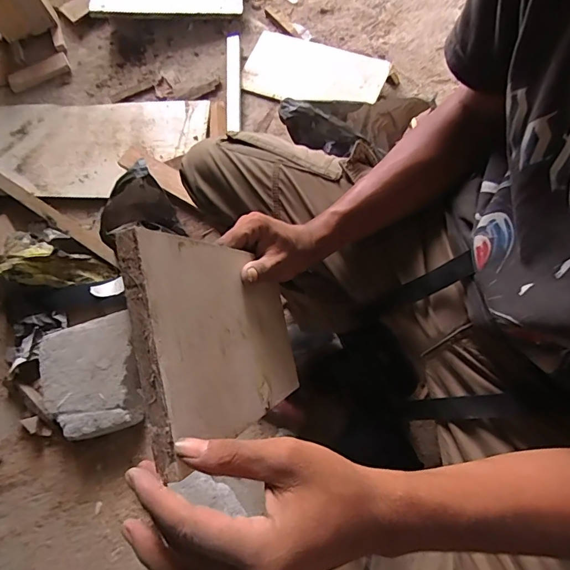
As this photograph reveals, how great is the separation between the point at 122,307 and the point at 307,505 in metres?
0.647

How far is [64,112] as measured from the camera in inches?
39.69

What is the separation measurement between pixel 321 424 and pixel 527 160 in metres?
0.515

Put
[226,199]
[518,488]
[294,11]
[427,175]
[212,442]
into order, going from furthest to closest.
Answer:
[294,11]
[226,199]
[427,175]
[518,488]
[212,442]

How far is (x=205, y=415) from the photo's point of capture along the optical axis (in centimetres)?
27.8

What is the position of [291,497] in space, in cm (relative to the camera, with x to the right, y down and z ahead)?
(0.3, 11.3, 22.3)

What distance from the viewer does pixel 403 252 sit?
48.3cm

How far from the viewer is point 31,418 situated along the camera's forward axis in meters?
0.764

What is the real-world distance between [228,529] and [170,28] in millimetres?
1168

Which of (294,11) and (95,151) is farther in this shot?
(294,11)

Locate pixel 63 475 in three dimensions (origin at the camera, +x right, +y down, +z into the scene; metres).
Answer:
(-0.393, 0.338, 0.744)

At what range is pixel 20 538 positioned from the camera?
0.721 meters

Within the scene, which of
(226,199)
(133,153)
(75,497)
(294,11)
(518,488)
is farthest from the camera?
(294,11)

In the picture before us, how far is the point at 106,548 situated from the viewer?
705 mm

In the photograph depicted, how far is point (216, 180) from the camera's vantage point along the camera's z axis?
0.575 meters

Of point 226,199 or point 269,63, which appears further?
point 269,63

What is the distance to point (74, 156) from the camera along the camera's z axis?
3.124 ft

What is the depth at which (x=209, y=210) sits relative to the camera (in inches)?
24.16

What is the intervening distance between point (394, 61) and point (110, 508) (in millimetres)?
1153

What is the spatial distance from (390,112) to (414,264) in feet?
1.496

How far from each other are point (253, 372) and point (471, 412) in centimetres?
22.9

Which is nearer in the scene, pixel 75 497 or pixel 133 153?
pixel 75 497

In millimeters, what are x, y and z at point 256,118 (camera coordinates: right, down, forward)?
(-67, -392, 990)
